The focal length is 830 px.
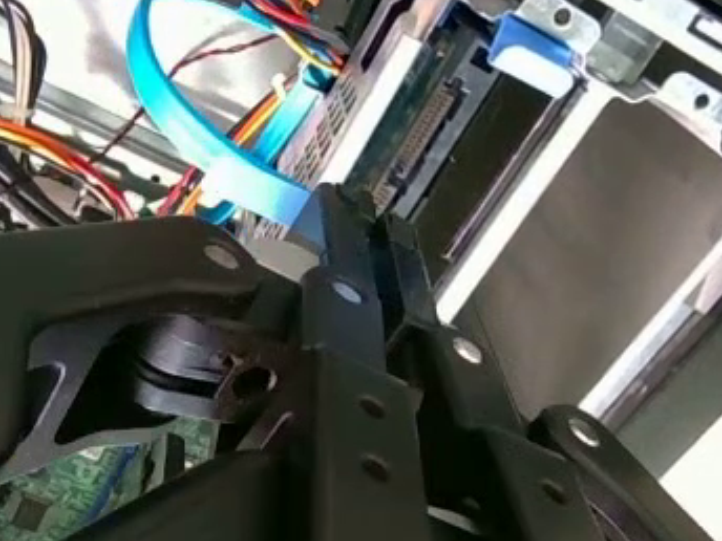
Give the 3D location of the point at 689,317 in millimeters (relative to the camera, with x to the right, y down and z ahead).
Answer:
(73, 11, 192)

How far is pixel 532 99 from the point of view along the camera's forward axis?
0.591 feet

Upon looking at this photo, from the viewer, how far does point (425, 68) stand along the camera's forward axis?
0.603ft

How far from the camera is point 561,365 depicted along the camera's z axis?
0.26 m

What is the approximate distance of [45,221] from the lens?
0.853 feet

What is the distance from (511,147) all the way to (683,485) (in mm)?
329

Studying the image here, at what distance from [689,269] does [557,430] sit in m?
0.10

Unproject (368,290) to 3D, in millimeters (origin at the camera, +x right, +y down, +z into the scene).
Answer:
(1, 3, 128)

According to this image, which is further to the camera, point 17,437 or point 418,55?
point 418,55

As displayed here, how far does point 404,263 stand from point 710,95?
78 millimetres

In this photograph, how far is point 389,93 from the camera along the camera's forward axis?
0.18 m

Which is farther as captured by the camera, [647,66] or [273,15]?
[273,15]

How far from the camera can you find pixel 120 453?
385 mm

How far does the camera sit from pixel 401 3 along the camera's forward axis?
0.21 m

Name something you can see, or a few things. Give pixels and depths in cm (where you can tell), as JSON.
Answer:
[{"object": "disk", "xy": [422, 122], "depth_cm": 18.3}, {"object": "blue data cable", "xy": [177, 118]}]

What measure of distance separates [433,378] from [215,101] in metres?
0.23

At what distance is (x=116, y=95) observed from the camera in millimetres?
324

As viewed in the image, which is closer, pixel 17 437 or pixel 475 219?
pixel 17 437
